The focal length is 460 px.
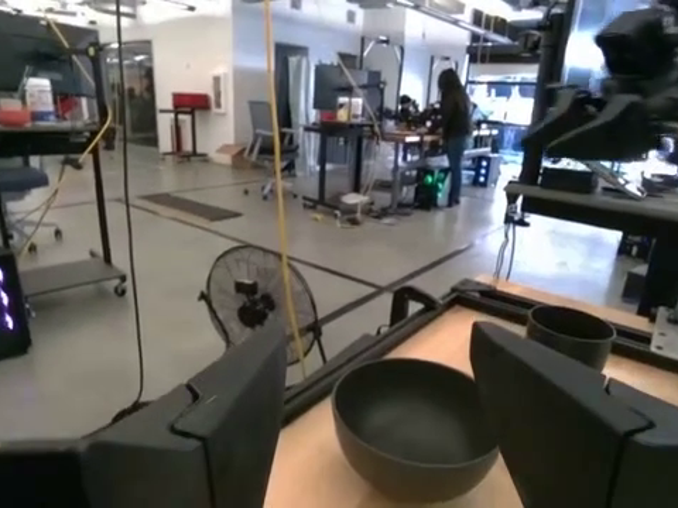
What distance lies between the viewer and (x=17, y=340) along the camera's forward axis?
2.183 metres

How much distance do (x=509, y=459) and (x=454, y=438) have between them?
0.372m

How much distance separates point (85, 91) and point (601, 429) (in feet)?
9.840

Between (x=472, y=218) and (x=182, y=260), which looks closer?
(x=182, y=260)

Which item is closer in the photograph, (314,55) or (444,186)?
(444,186)

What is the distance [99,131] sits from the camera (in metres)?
2.328

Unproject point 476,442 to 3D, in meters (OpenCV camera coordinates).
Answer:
(0.123, 0.169, 0.408)

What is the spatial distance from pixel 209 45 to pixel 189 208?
107.88 inches

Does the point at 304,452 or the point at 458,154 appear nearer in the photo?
the point at 304,452

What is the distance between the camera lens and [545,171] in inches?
44.80

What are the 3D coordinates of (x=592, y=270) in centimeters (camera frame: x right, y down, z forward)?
(188.2, 12.1, 340.2)

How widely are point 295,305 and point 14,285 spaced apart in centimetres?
141.8

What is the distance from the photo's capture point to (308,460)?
0.427 meters

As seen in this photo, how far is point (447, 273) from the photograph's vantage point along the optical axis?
3.500 meters

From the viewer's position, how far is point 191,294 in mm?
2894

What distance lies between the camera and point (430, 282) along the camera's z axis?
331.1 centimetres

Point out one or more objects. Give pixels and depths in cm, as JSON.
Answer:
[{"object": "bowl", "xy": [415, 421], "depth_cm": 44.8}]

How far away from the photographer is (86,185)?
526.4cm
